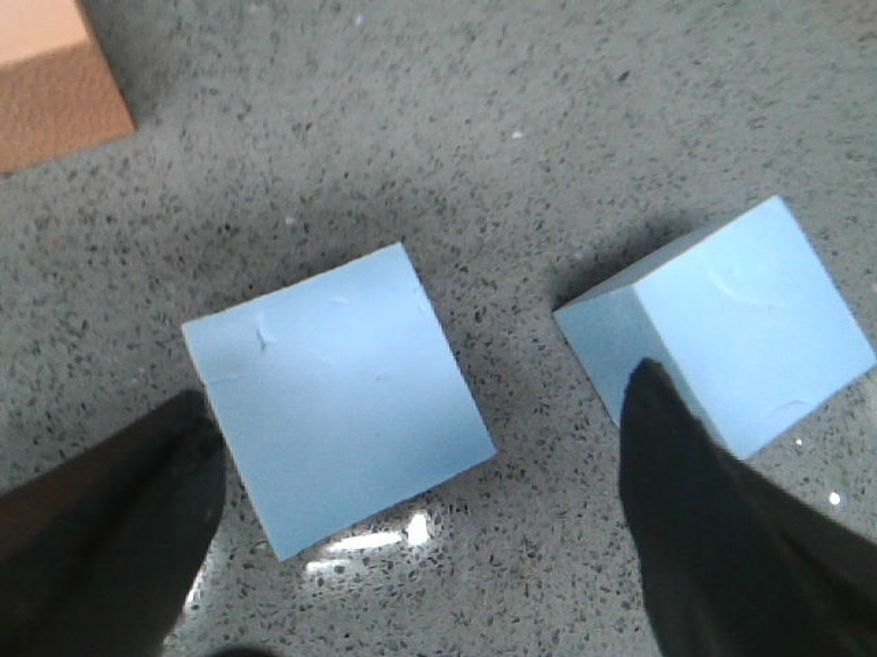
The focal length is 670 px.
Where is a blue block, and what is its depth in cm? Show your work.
Location: (339, 396)
Edge pixels: (291, 287), (387, 506)
Size in pixels = √((387 − 291)² + (506 − 287)²) = 239 px
Real size ≈ 5.8 cm
Distance from the camera = focal length × real size ÷ size in pixels = 670 × 5.8 ÷ 239 = 16.3 cm
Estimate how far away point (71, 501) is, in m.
0.070
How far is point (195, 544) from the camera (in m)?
0.095
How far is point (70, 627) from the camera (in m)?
0.068
